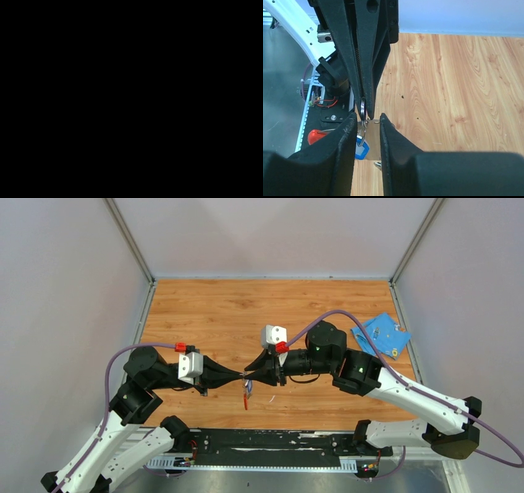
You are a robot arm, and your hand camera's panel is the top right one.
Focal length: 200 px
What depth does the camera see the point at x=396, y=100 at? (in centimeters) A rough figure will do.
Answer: 57 cm
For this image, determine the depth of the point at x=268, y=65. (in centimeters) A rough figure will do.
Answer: 58 cm
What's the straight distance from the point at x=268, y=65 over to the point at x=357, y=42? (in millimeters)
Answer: 564 mm
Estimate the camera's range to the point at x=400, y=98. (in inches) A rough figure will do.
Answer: 23 in
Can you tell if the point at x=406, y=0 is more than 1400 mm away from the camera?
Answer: No
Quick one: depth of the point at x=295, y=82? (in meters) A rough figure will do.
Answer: 0.56 m
